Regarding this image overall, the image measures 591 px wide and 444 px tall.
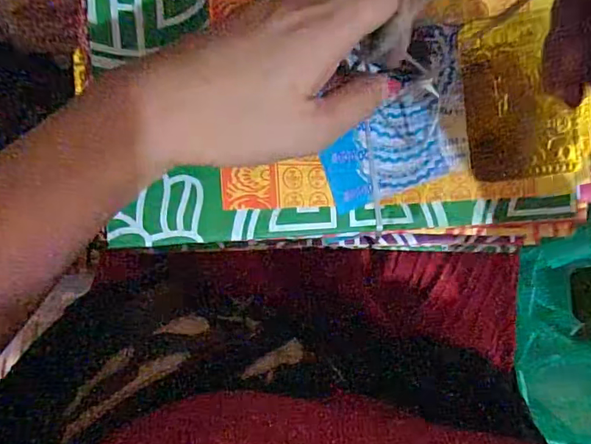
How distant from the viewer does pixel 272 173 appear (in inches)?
10.91

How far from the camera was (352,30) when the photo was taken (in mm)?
216

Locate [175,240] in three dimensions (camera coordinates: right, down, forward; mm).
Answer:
(-64, 11, 268)

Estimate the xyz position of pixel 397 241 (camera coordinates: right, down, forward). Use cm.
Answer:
(7.3, 1.4, 33.5)

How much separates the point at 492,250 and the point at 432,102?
0.133m

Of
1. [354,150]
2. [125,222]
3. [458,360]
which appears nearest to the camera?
[125,222]

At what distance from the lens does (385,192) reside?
29.2 centimetres

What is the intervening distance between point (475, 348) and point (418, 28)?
0.766ft

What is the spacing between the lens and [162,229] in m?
0.265

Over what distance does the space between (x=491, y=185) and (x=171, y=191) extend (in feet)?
0.603

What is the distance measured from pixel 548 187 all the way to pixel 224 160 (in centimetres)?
18.8

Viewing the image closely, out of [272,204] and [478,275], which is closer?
[272,204]

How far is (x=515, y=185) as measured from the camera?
10.91 inches

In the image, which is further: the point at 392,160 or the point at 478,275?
the point at 478,275

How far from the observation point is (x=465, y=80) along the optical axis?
28.0cm

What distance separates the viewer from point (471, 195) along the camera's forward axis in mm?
282

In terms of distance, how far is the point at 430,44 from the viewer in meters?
0.285

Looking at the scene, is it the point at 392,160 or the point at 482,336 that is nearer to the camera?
the point at 392,160

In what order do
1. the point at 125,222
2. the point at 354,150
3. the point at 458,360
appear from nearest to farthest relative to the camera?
the point at 125,222
the point at 354,150
the point at 458,360

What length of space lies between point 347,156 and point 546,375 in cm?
27.2

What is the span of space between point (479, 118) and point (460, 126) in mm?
11

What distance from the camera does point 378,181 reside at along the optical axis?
29.2cm

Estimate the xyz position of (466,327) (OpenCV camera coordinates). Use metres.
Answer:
(0.131, 0.081, 0.356)
